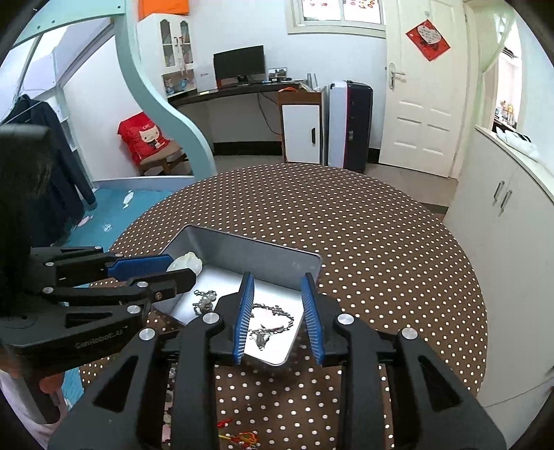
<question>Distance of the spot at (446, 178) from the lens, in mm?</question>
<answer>1720</answer>
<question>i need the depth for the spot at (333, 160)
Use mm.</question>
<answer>1678</answer>
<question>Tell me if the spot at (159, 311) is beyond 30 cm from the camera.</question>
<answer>nope</answer>
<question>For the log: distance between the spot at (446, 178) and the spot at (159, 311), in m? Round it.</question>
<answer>2.55</answer>
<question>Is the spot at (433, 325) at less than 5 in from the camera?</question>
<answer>nope</answer>
